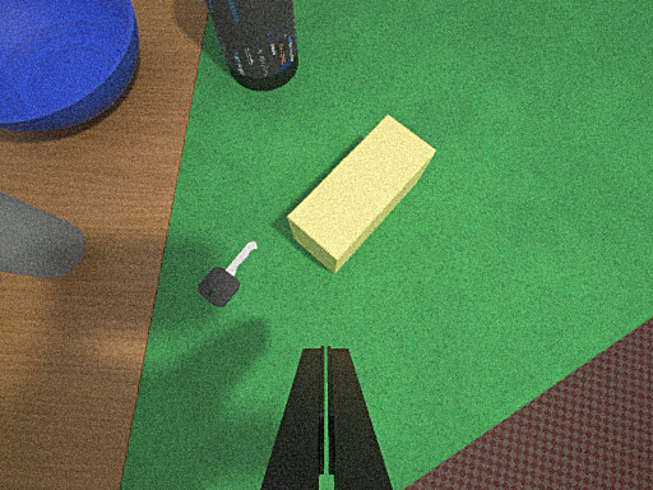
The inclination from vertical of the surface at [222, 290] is 90 degrees.
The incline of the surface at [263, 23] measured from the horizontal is 90 degrees.
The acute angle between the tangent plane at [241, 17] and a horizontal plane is 90 degrees.
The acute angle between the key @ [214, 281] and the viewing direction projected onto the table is 35 degrees.
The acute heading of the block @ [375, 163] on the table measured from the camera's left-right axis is 48 degrees.
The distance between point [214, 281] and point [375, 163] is 133 millimeters.
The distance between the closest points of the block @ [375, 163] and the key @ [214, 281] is 27 millimeters.
